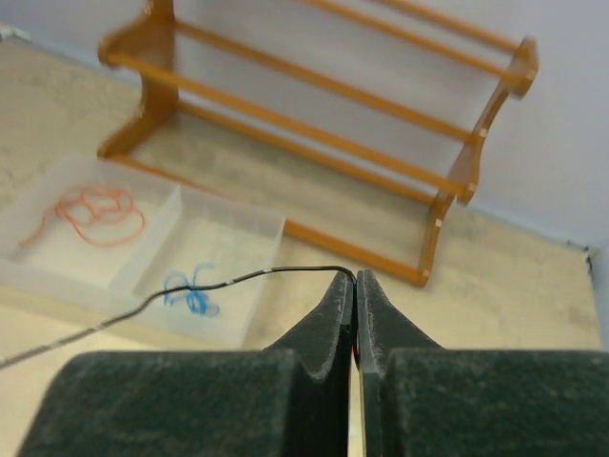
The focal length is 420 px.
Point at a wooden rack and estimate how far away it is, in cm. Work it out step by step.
Pixel: (145, 38)
Edge pixels: (126, 26), (479, 163)
Size in the image = sqrt((479 - 126)^2 + (163 - 26)^2) = 379 px
Physical size: about 48.7 cm
Depth = focal length * physical size / size in the image = 420 * 48.7 / 379 = 54.0 cm
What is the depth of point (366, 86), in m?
0.63
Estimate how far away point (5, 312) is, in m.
0.43
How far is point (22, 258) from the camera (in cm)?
47.1
